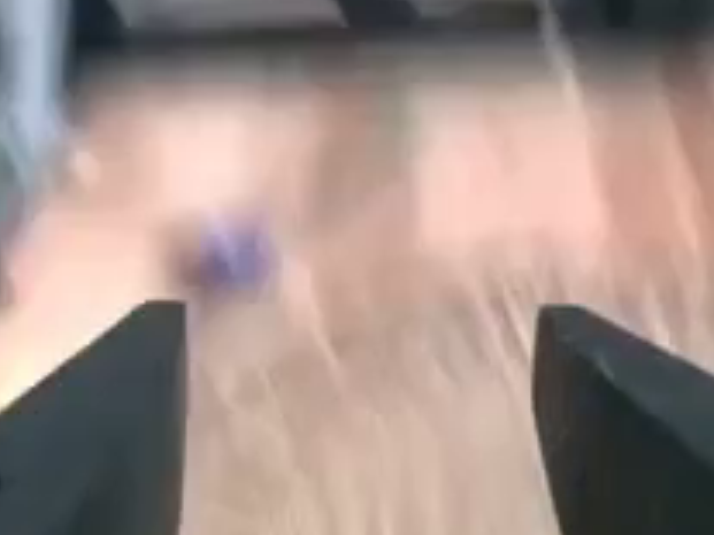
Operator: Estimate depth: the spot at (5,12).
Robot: 77 cm.
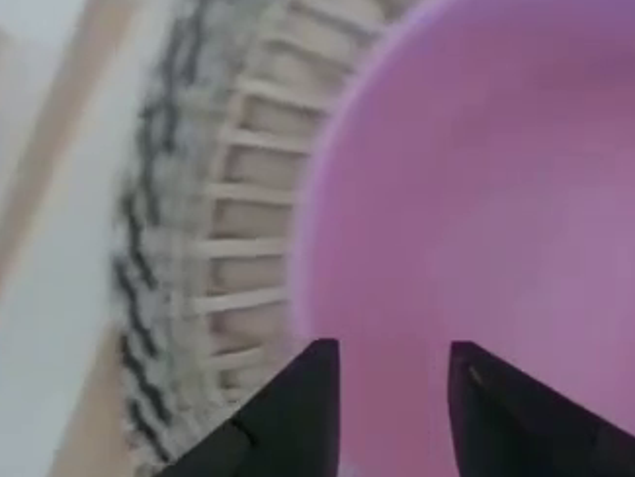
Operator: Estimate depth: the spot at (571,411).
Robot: 7 cm.
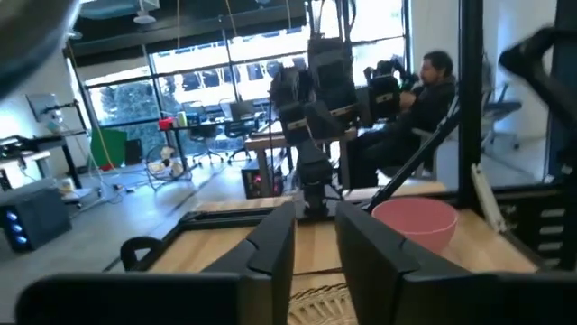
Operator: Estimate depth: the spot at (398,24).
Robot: 381 cm.
